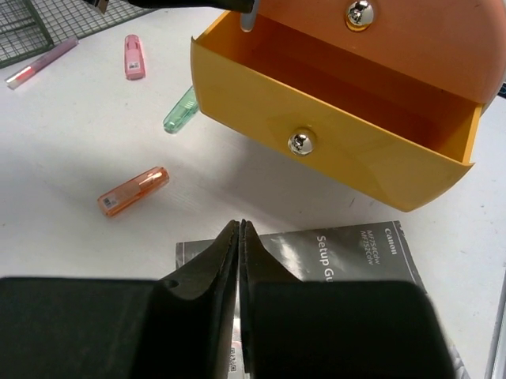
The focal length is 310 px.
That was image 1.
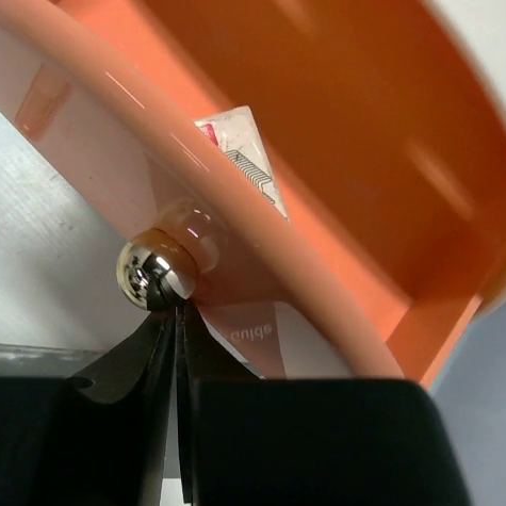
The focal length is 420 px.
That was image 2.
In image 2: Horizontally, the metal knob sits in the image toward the left.
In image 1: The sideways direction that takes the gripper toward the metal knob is right.
